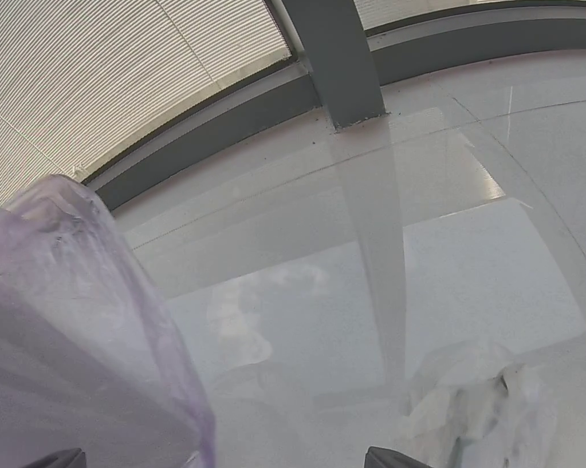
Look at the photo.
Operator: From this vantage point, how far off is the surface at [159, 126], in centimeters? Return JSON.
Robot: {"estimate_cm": 48.8}
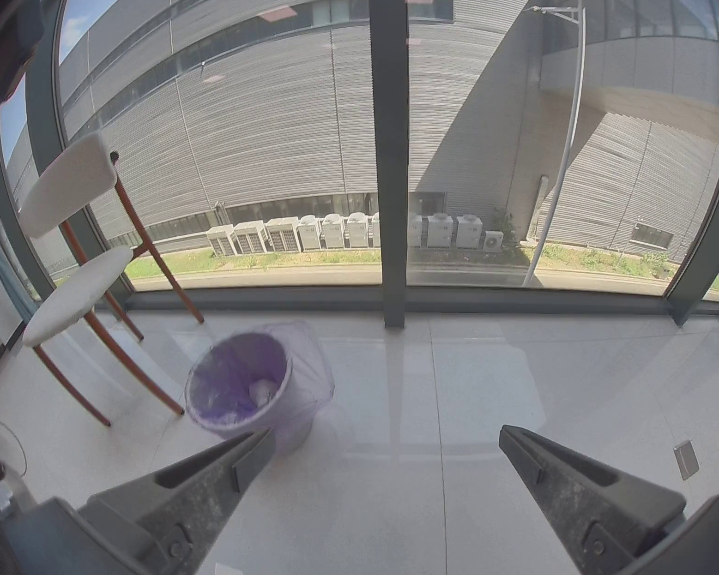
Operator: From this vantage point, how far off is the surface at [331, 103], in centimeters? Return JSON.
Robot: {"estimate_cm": 43.1}
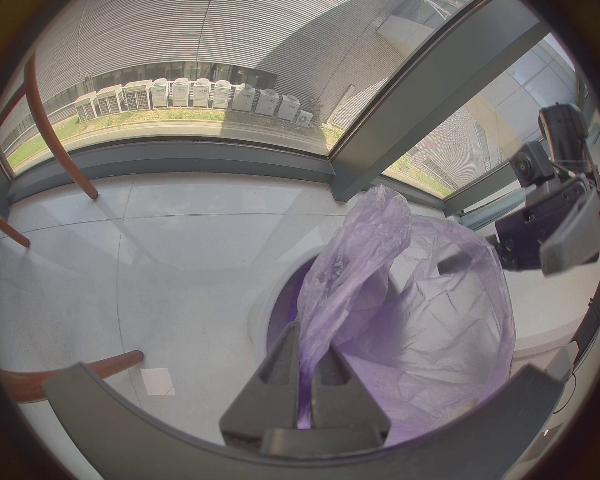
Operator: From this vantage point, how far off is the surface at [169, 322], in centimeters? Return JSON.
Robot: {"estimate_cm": 25.7}
